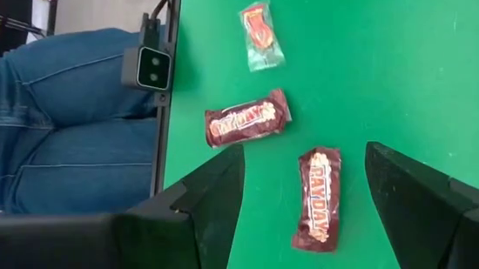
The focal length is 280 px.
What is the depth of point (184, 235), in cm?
5.4
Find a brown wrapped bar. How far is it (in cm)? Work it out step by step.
Location: (316, 199)
Edges: (314, 252), (322, 147)
Apparent size = √((322 - 314)² + (252 - 147)²) = 105 px
Actual size ≈ 9.5 cm
Depth = focal length · actual size / apparent size = 280 · 9.5 / 105 = 25.3 cm
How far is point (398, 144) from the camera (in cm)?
25.1
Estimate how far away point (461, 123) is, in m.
0.234
